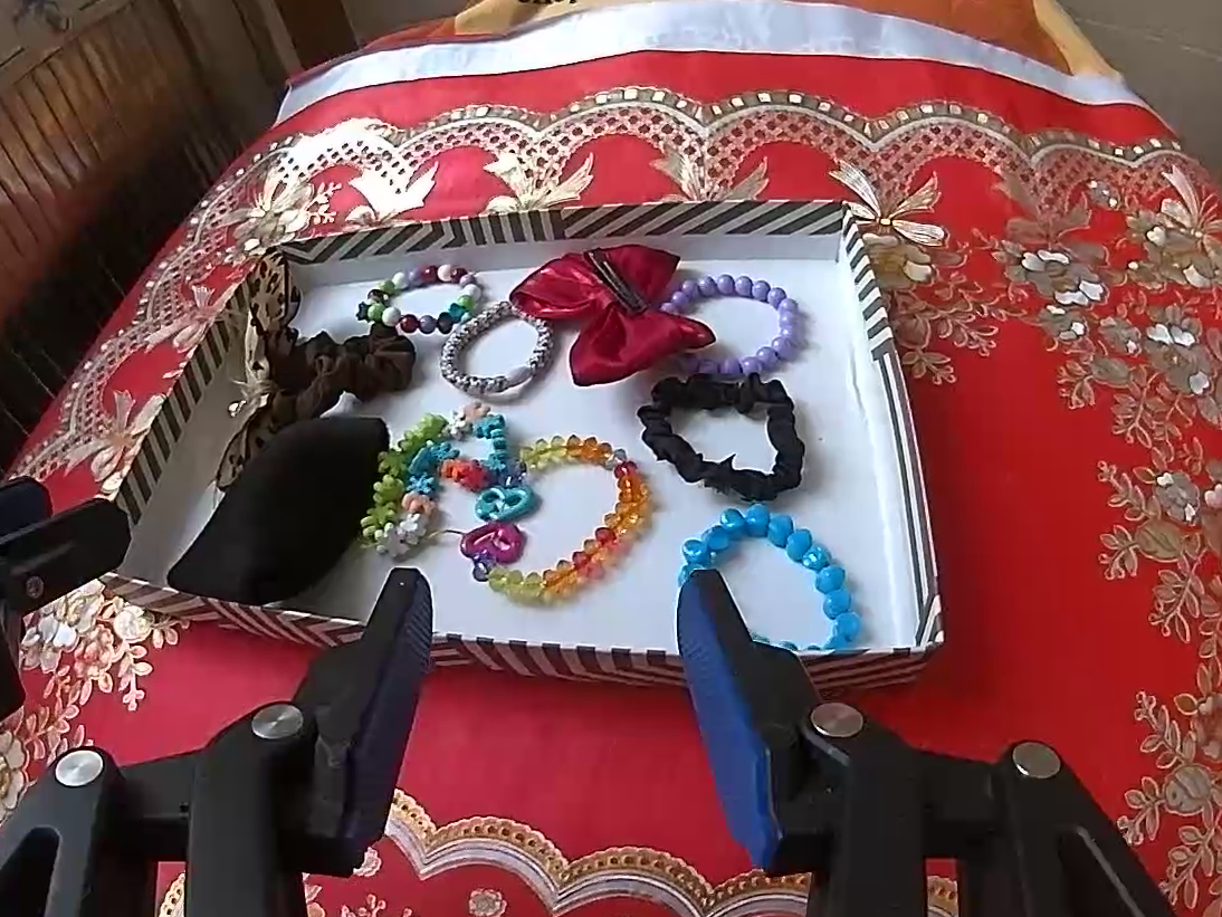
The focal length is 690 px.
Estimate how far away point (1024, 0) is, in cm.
39.8
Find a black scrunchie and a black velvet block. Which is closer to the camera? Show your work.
Black scrunchie: at (702, 391), depth ≈ 28.0 cm
Black velvet block: at (286, 522), depth ≈ 23.7 cm
Compare the depths: 23.7 < 28.0
Closer to the camera: black velvet block
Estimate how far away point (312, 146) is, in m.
0.498
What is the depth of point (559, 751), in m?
0.208
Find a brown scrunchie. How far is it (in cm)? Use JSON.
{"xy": [311, 371], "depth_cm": 33.4}
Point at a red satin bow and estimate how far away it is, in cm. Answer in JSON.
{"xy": [614, 290], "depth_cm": 30.6}
